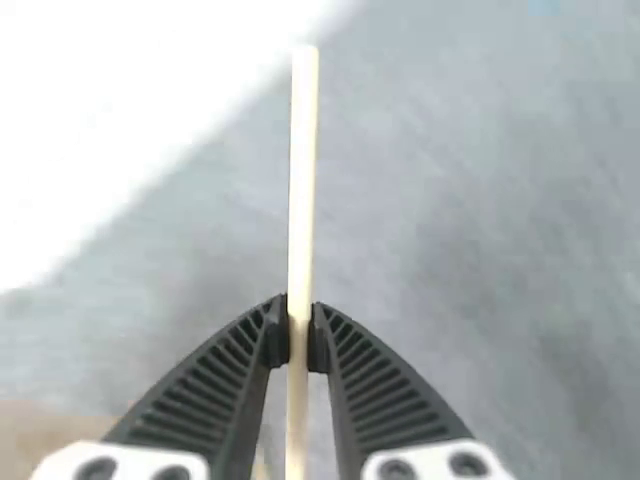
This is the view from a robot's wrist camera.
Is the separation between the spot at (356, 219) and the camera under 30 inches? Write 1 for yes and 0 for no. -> 1
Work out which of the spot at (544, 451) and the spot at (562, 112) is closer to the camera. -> the spot at (544, 451)
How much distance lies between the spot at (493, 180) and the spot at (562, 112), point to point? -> 2.1 inches
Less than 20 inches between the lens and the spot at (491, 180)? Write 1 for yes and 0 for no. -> 1
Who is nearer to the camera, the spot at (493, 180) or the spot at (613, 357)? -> the spot at (613, 357)
